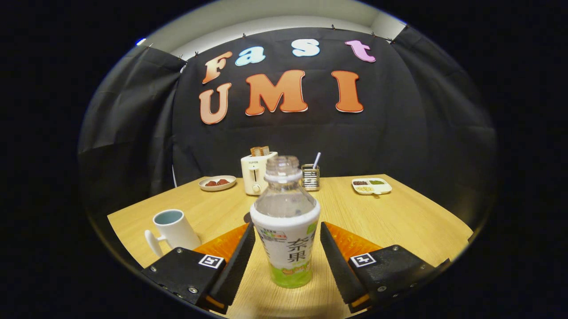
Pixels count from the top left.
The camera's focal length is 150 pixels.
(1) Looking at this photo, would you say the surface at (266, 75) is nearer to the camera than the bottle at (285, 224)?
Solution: No.
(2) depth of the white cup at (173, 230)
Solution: The distance from the camera to the white cup at (173, 230) is 17.8 centimetres.
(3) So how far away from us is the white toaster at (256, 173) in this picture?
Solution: The distance from the camera to the white toaster at (256, 173) is 49.8 centimetres.
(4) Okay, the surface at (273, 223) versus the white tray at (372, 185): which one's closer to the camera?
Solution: Of the surface at (273, 223) and the white tray at (372, 185), the one in front from the camera's view is the surface at (273, 223).
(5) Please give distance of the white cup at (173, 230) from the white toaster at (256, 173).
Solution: The distance separating the white cup at (173, 230) and the white toaster at (256, 173) is roughly 35.2 centimetres.
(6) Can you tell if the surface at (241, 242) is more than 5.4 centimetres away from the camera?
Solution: Yes.
